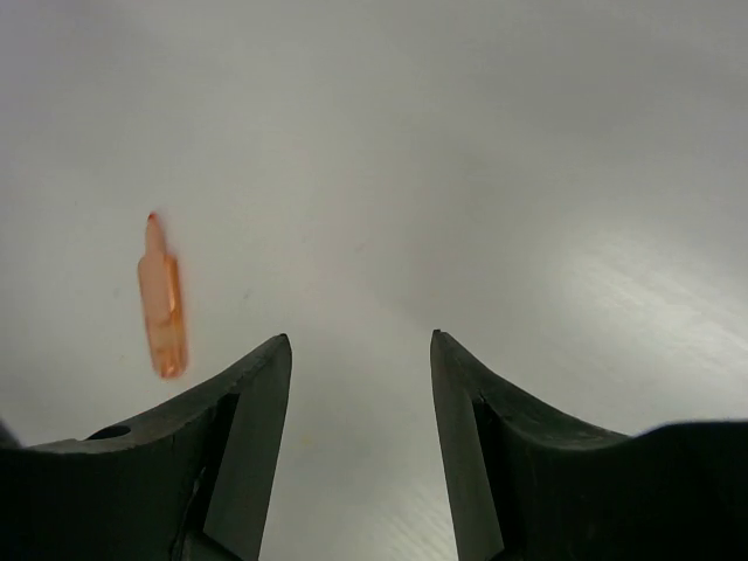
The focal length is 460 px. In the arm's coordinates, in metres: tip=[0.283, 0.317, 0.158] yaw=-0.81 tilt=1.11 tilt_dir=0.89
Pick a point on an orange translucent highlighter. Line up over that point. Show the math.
Orange translucent highlighter: at (159, 292)
Where the gripper would land: (421, 362)
Error right in the picture ≈ -0.170 m
Error up in the picture ≈ 0.049 m
Picture right, in the arm's axes = (cos(yaw), sin(yaw)) = (cos(-0.81), sin(-0.81)) = (0.689, -0.724)
Picture up, in the arm's axes = (-sin(yaw), cos(yaw)) = (0.724, 0.689)
Move = error right × picture right + error up × picture up = -0.170 × (0.689, -0.724) + 0.049 × (0.724, 0.689) = (-0.082, 0.157) m
Target = tip + move = (0.283, 0.317) + (-0.082, 0.157) = (0.201, 0.474) m
Distance to move = √((-0.082)² + 0.157²) = 0.177 m
Lined up before the move (within 0.02 m)? 0.177 ≥ 0.02, so no
